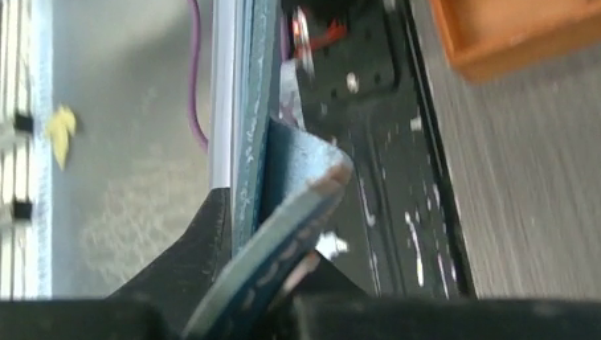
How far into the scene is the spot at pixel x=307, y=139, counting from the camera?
8.9 cm
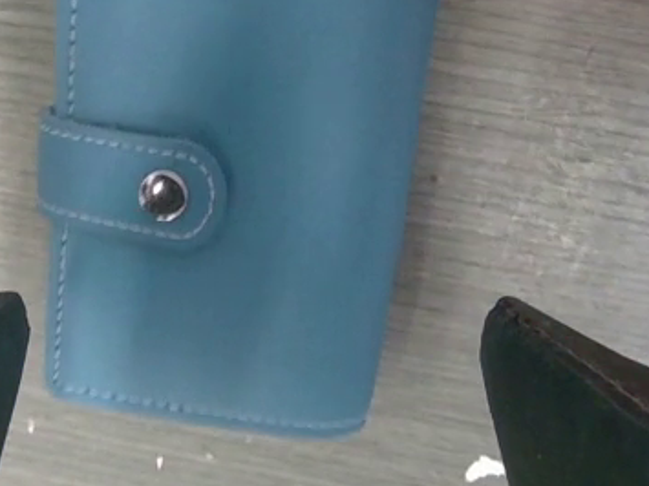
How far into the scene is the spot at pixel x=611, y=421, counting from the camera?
9.8 cm
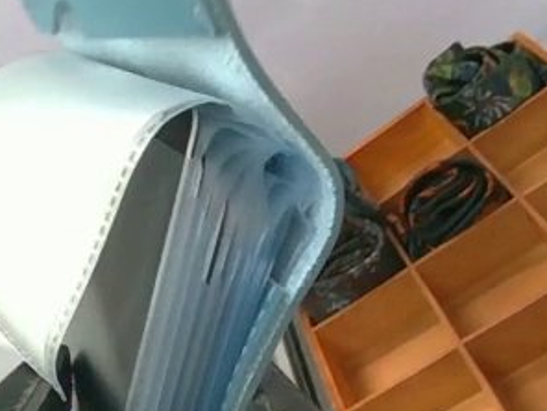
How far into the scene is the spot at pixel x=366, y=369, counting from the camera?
58.8 cm
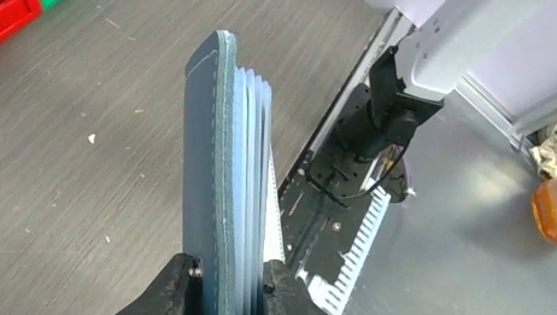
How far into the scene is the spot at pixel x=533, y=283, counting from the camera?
77.7 cm
